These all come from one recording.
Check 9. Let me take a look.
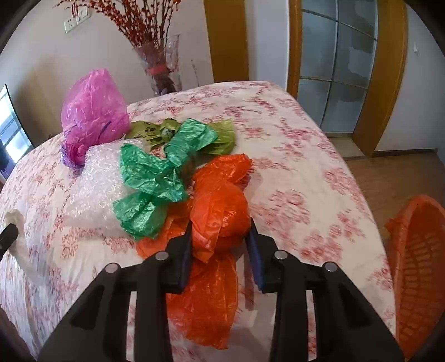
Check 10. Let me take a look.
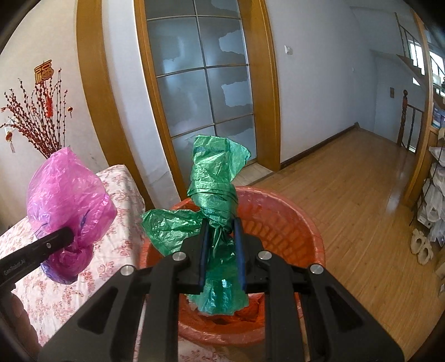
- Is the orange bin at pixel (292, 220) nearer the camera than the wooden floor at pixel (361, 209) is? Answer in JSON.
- {"result": true}
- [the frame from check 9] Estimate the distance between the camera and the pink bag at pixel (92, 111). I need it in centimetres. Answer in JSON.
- {"result_cm": 18.4}
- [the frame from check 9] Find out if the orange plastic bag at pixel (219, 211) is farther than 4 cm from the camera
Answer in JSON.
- {"result": true}
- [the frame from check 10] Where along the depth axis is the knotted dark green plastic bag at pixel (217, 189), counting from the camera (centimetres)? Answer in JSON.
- {"result_cm": 12.3}
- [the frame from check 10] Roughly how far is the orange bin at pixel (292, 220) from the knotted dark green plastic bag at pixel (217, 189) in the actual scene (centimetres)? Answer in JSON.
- {"result_cm": 21.2}
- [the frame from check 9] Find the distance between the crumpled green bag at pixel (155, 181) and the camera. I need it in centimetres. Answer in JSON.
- {"result_cm": 12.8}
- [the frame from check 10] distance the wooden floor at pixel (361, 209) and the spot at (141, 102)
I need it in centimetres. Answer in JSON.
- {"result_cm": 180.4}
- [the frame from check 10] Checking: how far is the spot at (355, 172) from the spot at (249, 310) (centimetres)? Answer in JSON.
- {"result_cm": 194.3}
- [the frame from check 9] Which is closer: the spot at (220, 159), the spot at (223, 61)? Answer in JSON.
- {"result": "spot at (220, 159)"}
